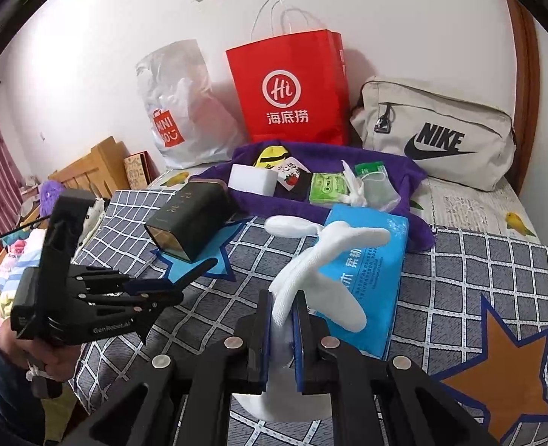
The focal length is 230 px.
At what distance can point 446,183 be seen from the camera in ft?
1.120

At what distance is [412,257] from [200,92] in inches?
20.66

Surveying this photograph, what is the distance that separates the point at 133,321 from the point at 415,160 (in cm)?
46.6

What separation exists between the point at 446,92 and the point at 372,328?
44.5 centimetres

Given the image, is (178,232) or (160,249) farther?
(160,249)

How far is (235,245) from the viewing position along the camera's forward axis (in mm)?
319

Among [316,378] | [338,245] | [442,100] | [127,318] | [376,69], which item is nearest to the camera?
[316,378]

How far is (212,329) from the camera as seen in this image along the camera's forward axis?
0.221m

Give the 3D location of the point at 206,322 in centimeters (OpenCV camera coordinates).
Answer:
(-7.5, 10.8, 23.0)

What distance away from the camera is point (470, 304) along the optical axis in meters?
0.173

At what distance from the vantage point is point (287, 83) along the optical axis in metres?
0.411

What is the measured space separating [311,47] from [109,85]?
86.9 centimetres

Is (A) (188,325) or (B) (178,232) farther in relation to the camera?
(B) (178,232)

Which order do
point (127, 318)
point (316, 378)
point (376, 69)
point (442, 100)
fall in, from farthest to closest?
1. point (376, 69)
2. point (442, 100)
3. point (127, 318)
4. point (316, 378)

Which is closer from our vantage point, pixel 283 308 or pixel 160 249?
pixel 283 308

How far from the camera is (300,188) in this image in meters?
0.384

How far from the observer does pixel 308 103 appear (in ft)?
1.393

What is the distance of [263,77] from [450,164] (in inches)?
15.92

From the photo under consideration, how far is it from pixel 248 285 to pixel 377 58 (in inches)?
21.61

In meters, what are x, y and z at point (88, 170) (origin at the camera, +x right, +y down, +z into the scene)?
(-1.016, -0.304, 0.949)

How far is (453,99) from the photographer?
0.289m

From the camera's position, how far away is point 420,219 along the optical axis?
9.97 inches

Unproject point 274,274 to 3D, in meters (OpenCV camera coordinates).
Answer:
(0.001, 0.060, 0.270)
